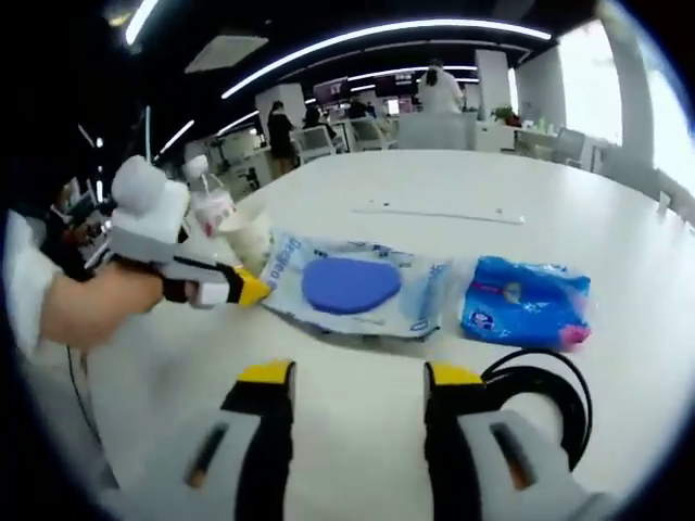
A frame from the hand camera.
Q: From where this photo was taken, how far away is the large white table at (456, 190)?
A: It's about 40.6 cm away.
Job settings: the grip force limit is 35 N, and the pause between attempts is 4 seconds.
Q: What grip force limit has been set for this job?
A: The grip force limit for this job is 35 N.
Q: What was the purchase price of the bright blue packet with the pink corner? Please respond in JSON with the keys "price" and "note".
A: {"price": null, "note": "The price cannot be determined from the photo."}
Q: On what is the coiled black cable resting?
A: The coiled black cable is resting on the white table.
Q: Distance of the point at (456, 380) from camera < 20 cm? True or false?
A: true
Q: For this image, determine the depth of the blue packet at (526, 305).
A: It's 15.5 cm away.
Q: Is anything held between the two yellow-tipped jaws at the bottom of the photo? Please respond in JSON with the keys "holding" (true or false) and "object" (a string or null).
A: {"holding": false, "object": null}
